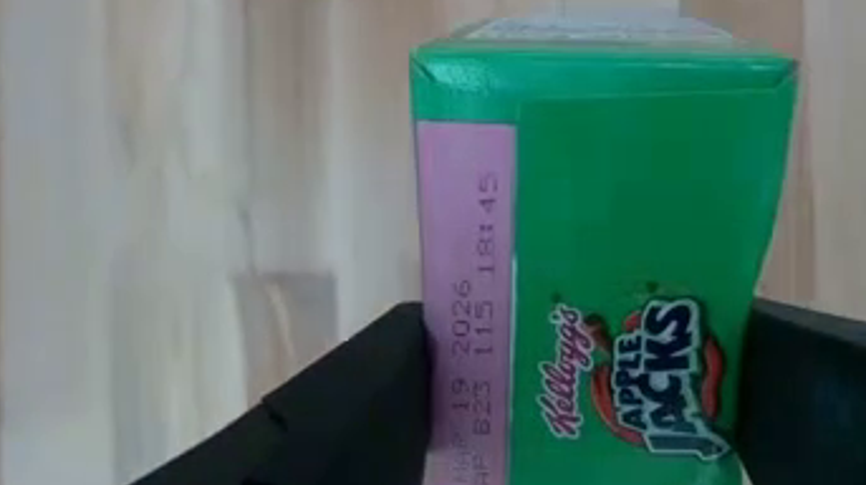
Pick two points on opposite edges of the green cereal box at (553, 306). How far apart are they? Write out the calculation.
Actual size ≈ 3.7 cm
Edges: (425, 306), (748, 306)
Size in the image = 748 − 425 = 323 px
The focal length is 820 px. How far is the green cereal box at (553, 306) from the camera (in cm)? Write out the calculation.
Depth = focal length × actual size ÷ size in the image = 820 × 3.7 ÷ 323 = 9.4 cm
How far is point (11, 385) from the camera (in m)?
0.31
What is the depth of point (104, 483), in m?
0.31
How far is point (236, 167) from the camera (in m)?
0.31
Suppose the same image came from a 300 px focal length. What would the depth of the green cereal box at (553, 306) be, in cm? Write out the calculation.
Depth = focal length × actual size ÷ size in the image = 300 × 3.7 ÷ 323 = 3.4 cm
